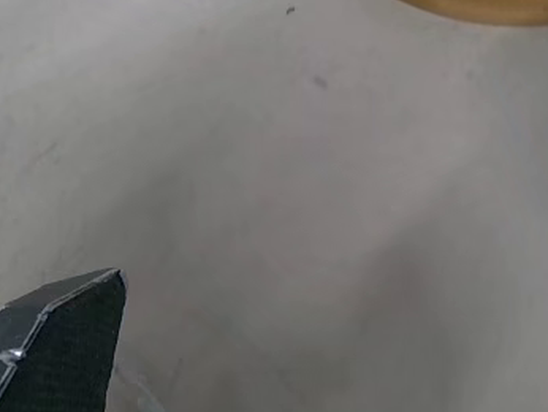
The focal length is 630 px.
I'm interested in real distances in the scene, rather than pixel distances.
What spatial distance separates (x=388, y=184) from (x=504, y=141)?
38 mm

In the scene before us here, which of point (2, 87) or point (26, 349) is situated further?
point (2, 87)

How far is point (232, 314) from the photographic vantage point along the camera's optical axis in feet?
0.464

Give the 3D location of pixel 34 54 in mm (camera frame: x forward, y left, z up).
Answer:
(192, 73, 46)

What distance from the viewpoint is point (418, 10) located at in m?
0.213

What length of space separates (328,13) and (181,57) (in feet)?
0.173

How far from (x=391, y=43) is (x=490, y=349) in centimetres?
10.7

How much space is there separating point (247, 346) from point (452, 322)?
0.046 meters

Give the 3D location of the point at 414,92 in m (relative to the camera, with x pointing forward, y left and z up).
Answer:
(0.188, -0.042, 0.034)

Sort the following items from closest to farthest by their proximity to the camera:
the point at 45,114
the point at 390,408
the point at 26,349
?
the point at 26,349
the point at 390,408
the point at 45,114

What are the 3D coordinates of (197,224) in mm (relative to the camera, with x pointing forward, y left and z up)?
(157, 19, -5)

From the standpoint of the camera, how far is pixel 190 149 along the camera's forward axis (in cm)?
17.2

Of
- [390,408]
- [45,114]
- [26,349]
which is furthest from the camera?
[45,114]

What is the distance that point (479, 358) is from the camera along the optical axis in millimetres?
135

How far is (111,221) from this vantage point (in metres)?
0.156

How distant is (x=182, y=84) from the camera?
18.7 centimetres

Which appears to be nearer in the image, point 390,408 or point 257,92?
point 390,408

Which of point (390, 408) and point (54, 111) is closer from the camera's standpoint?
point (390, 408)

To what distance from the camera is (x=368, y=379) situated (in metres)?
0.132

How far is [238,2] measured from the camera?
8.34 inches

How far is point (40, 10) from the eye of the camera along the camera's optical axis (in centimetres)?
20.5

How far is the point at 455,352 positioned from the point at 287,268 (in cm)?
4.3
